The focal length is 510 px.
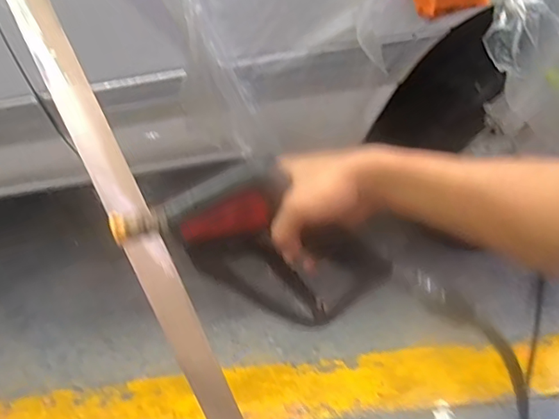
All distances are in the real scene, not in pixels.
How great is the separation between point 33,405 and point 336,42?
126.9 centimetres

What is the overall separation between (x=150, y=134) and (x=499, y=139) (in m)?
0.82

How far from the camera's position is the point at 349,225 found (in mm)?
453

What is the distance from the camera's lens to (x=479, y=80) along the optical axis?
3.663 feet

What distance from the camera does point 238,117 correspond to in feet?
3.45

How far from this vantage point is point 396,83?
106.1cm

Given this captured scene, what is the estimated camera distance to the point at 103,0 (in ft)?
2.95

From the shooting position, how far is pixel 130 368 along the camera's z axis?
5.015 feet

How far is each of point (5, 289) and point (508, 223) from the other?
5.310 feet

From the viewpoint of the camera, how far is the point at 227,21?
941 millimetres

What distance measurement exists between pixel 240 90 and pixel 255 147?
134 mm

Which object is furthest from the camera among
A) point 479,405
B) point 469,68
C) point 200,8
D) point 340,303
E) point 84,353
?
point 84,353

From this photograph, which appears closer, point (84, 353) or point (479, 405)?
point (479, 405)

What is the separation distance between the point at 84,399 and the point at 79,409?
27 millimetres

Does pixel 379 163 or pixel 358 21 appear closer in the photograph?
pixel 379 163

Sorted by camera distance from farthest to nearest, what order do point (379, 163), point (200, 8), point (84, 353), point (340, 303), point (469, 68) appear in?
point (84, 353) → point (469, 68) → point (200, 8) → point (340, 303) → point (379, 163)

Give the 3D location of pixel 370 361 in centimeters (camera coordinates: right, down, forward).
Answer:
(25.2, 41.9, 139.3)

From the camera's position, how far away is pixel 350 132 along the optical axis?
1.11 meters

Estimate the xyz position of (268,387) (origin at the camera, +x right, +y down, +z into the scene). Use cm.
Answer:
(-2.8, 48.3, 138.3)

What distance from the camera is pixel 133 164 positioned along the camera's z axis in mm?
1162

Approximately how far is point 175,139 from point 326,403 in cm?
79.2

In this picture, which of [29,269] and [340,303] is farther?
[29,269]

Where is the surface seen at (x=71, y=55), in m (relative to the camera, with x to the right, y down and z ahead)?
(-0.248, -0.184, 0.614)
